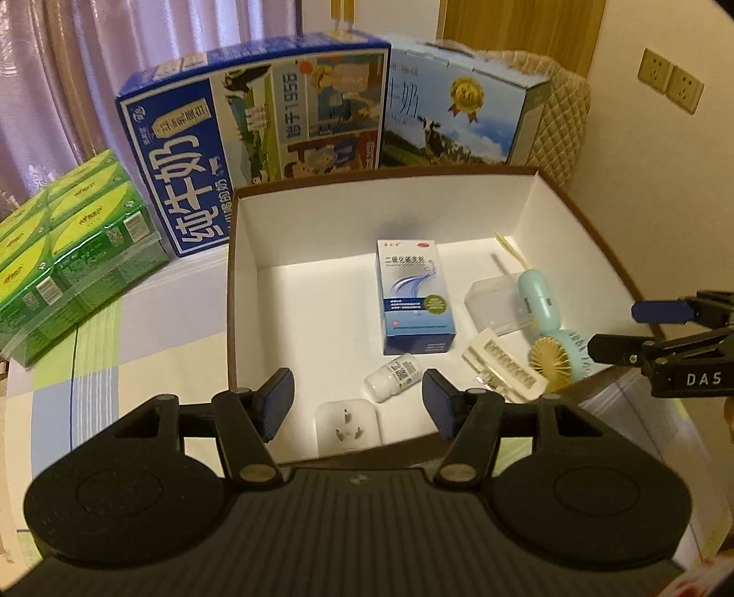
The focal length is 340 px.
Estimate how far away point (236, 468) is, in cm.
6.1
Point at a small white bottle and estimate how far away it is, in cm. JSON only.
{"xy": [395, 373], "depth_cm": 28.9}
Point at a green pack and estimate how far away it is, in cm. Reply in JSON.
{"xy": [69, 257], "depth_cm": 27.1}
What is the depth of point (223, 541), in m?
0.040
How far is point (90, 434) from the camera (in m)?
0.249
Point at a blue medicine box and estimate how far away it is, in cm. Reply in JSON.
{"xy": [415, 296], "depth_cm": 31.9}
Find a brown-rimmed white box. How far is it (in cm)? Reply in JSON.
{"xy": [232, 294], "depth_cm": 23.0}
